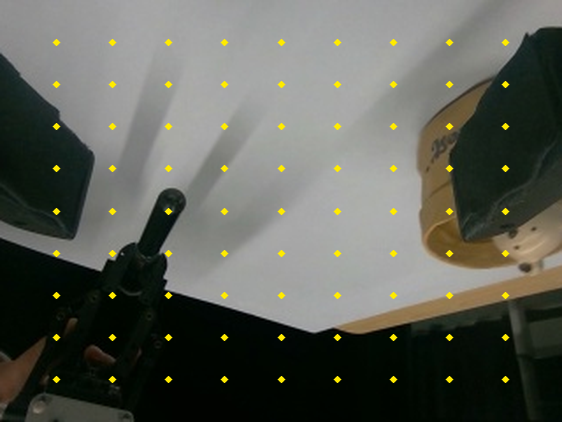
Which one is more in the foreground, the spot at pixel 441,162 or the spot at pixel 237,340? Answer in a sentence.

That would be the spot at pixel 441,162.

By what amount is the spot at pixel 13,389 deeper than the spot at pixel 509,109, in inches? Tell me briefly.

8.9 inches more distance.

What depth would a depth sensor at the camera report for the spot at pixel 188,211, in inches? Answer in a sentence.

I'd say 14.9 inches.

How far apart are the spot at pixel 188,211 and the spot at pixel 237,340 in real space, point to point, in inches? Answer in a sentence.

My estimate is 29.1 inches.

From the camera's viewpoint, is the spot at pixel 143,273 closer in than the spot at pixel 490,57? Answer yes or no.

no

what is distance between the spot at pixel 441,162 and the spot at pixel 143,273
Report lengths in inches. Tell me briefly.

Roughly 9.0 inches in a straight line.

